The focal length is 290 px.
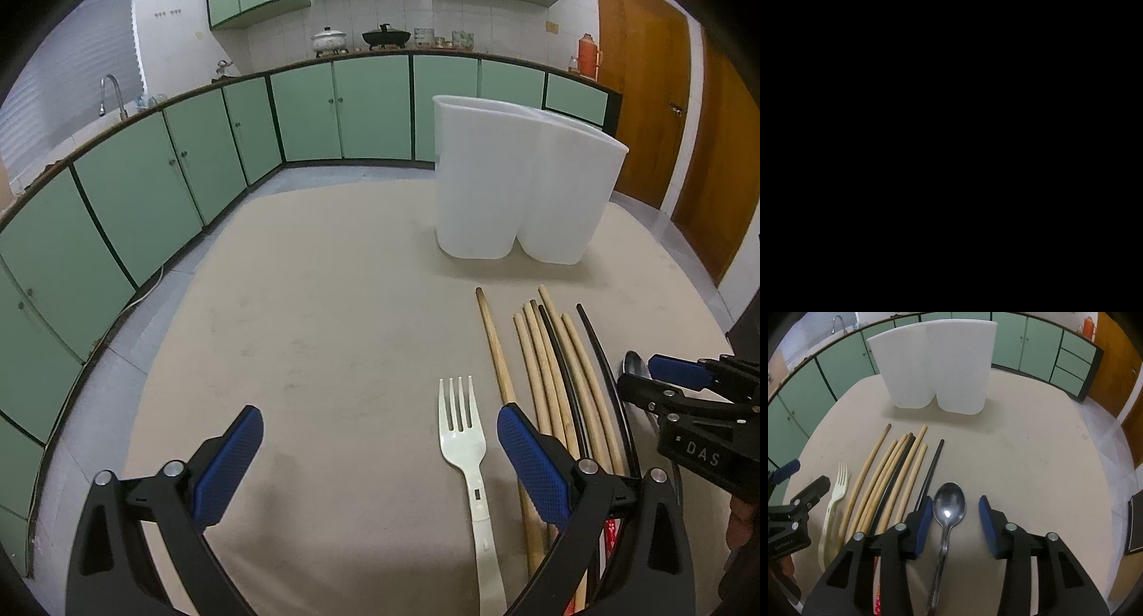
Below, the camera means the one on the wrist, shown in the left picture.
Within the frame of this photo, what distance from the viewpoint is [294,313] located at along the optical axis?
0.656 ft

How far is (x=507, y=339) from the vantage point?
17.6 centimetres

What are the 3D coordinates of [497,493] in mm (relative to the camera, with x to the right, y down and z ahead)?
(58, 84, 116)

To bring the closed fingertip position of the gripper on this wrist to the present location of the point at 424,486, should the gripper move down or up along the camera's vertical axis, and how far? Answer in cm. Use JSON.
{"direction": "down", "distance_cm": 4.4}

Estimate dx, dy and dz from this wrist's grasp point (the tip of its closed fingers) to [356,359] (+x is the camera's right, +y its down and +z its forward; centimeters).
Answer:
(-1.4, -1.3, 4.2)

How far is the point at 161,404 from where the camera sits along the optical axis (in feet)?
0.51

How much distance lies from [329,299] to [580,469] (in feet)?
0.60

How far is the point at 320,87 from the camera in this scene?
1.32 m

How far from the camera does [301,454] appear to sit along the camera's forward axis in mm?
137

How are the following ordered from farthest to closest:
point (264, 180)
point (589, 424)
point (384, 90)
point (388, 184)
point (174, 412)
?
point (264, 180), point (384, 90), point (388, 184), point (174, 412), point (589, 424)

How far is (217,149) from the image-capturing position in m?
1.18

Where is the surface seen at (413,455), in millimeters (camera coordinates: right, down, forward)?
(17, 66, 134)

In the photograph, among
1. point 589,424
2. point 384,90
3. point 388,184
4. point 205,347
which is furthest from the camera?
point 384,90

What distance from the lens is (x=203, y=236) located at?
4.266ft

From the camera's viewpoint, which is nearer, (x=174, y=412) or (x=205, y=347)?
(x=174, y=412)

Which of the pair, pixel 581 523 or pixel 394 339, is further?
pixel 394 339

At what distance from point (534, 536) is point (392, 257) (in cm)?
21.6

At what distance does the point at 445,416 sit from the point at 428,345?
4.8 centimetres

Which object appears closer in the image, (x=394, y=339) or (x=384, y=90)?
(x=394, y=339)

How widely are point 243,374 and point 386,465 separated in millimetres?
105

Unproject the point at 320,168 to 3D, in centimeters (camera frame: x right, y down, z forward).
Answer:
(-40.7, -104.8, 175.0)

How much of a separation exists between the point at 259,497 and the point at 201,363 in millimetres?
105

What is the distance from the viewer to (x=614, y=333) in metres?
0.17

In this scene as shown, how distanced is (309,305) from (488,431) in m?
0.14

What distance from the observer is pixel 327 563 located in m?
0.10

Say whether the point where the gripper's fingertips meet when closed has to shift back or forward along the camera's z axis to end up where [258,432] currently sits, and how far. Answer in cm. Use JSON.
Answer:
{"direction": "back", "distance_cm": 2.5}

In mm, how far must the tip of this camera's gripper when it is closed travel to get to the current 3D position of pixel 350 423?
30
